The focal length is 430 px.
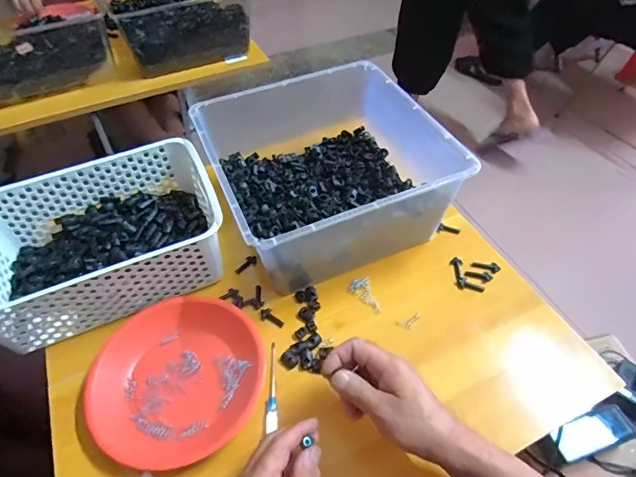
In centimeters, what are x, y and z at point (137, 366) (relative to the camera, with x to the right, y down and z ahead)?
(-21.5, 15.2, 51.0)

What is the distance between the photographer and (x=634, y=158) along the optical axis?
141.1cm

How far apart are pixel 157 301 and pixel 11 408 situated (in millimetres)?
325

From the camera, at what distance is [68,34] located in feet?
3.183

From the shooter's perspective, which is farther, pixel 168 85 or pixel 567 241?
pixel 567 241

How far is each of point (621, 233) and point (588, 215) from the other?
10.7cm

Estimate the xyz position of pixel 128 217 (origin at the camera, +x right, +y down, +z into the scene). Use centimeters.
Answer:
(-26.8, -2.9, 60.6)

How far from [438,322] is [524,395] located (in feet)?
0.413

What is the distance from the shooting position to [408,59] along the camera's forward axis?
4.476 feet

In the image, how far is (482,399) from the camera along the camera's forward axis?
510mm

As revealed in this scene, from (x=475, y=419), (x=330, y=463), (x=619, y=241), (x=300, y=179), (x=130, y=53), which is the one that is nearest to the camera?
(x=330, y=463)

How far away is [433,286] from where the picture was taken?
1.894ft

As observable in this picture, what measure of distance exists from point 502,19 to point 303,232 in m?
1.341

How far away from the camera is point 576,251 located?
59.74 inches

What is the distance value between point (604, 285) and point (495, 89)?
0.824m

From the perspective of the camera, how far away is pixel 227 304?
21.00 inches

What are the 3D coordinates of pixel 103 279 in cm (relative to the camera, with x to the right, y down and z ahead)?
(-24.4, 4.7, 48.9)

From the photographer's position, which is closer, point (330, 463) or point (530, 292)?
point (330, 463)

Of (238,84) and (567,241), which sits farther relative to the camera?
(238,84)

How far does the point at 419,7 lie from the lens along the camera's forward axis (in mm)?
1237

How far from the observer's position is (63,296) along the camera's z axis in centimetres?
47.8

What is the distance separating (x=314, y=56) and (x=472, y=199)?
1043mm

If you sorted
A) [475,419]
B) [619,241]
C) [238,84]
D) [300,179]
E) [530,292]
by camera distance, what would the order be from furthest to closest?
1. [238,84]
2. [619,241]
3. [300,179]
4. [530,292]
5. [475,419]
